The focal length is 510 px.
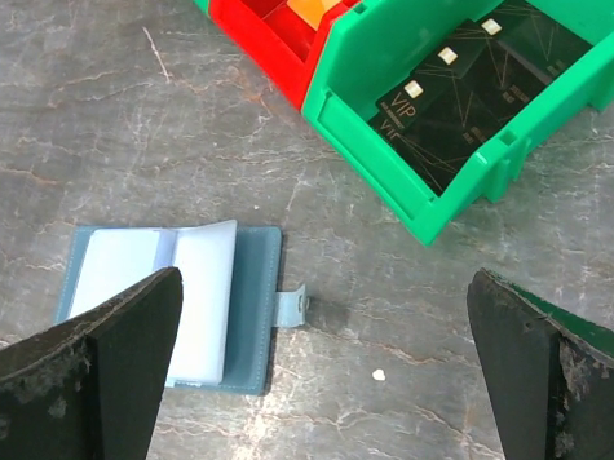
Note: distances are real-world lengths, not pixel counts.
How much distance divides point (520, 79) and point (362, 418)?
225mm

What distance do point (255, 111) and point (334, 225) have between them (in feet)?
0.362

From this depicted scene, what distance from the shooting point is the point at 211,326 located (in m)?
0.297

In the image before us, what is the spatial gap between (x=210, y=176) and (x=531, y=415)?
29.6 centimetres

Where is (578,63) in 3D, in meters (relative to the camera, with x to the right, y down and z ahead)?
(0.131, -0.080, 0.236)

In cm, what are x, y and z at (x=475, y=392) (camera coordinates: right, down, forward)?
(9.2, 8.9, 27.4)

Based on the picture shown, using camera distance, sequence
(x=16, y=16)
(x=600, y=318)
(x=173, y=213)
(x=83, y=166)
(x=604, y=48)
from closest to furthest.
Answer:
(x=604, y=48) → (x=600, y=318) → (x=173, y=213) → (x=83, y=166) → (x=16, y=16)

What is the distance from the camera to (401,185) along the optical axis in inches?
11.04

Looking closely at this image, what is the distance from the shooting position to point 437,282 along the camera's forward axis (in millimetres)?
299

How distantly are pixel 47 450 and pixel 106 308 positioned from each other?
3.7 cm

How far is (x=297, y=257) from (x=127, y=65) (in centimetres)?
23.0

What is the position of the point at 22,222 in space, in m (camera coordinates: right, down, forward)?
(-0.218, -0.006, 0.396)

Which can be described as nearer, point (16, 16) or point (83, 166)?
point (83, 166)

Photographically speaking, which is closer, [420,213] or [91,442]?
[91,442]

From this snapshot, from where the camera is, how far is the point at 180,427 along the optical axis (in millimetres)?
312

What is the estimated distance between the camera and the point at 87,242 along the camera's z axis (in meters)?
0.368

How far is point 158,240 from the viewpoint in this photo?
0.344 metres

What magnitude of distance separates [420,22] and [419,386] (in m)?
0.221

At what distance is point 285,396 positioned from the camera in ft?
0.988

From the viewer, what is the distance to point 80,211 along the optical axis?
0.385m

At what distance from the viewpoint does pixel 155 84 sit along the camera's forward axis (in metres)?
0.406

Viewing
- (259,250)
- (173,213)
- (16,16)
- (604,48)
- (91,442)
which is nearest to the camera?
(91,442)

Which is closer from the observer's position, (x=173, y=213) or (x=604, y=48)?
(x=604, y=48)
